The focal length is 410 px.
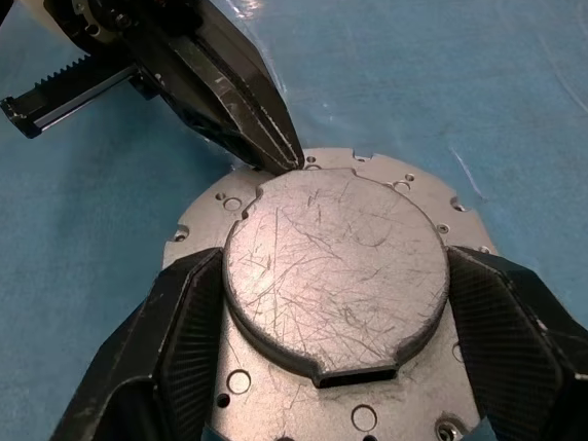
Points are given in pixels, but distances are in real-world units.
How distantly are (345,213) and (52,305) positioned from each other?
0.11 metres

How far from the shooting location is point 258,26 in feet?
0.77

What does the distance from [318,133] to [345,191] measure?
0.08 metres

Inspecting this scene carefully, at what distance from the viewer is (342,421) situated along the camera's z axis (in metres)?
0.08

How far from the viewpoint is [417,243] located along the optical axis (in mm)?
97

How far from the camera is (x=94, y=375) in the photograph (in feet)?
0.20

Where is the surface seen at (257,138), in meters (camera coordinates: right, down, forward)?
(-0.011, -0.025, 0.121)

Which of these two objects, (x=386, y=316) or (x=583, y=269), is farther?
(x=583, y=269)

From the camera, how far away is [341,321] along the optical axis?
8.6cm

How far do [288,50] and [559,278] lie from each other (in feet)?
0.55

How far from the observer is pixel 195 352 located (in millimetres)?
75

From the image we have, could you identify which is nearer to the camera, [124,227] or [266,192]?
[266,192]

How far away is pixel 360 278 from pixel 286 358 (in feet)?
0.08

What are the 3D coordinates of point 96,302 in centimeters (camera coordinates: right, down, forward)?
(-7.0, 2.9, 14.1)

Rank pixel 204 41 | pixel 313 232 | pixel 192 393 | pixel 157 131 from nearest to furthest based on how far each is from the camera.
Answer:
pixel 192 393
pixel 313 232
pixel 204 41
pixel 157 131

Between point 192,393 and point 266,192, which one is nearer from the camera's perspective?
point 192,393

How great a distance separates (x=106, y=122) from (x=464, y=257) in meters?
0.17

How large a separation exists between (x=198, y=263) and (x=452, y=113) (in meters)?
0.15

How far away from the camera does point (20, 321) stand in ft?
0.45

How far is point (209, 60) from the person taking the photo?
125 mm

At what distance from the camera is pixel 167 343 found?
64mm

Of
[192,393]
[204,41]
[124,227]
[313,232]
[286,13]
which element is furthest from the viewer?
[286,13]

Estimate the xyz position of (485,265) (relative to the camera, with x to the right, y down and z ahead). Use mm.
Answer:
(40, 9, 84)
